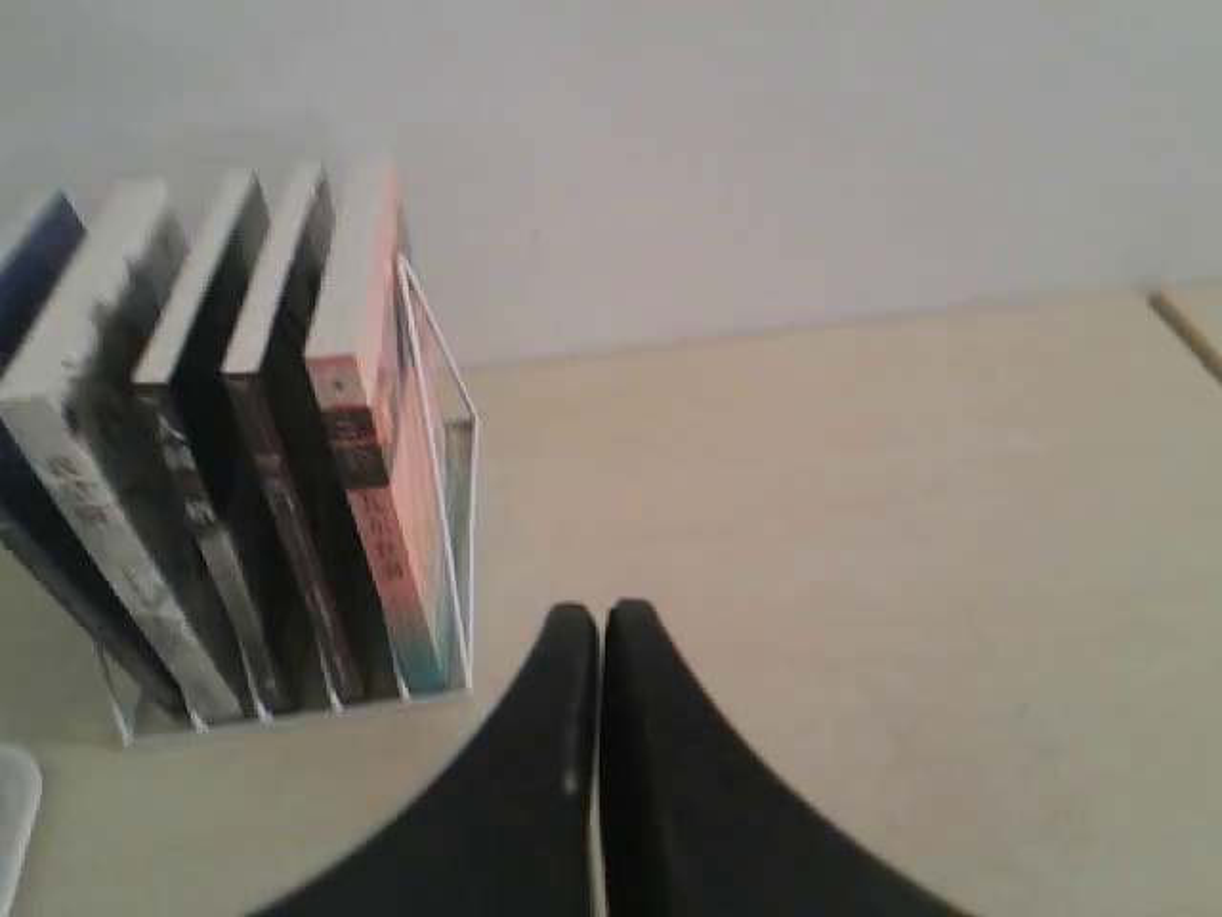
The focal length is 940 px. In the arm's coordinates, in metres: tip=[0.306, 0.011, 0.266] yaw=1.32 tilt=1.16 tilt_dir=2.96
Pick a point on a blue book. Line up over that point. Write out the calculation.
Blue book: at (33, 249)
Where the gripper would land: below the picture
Error right in the picture ≈ -0.248 m
Error up in the picture ≈ 0.262 m
Picture right, in the arm's axes = (cos(yaw), sin(yaw)) = (cos(1.32), sin(1.32)) = (0.248, 0.969)
Picture up, in the arm's axes = (-sin(yaw), cos(yaw)) = (-0.969, 0.248)
Move = error right × picture right + error up × picture up = -0.248 × (0.248, 0.969) + 0.262 × (-0.969, 0.248) = (-0.315, -0.175) m
Goal = tip + move = (0.306, 0.011) + (-0.315, -0.175) = (-0.009, -0.164) m
Length of the move = √((-0.315)² + (-0.175)²) = 0.360 m
Lined up already (within 0.02 m)? 0.360 ≥ 0.02, so no
